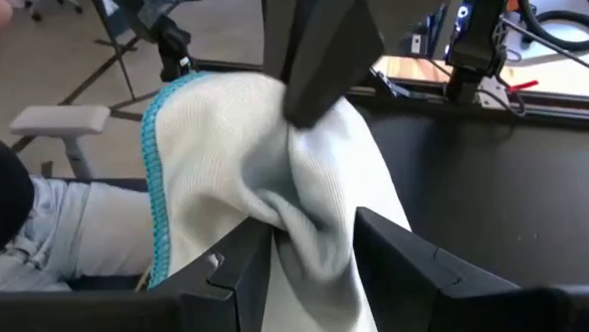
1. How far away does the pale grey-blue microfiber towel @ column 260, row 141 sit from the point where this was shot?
97 millimeters.
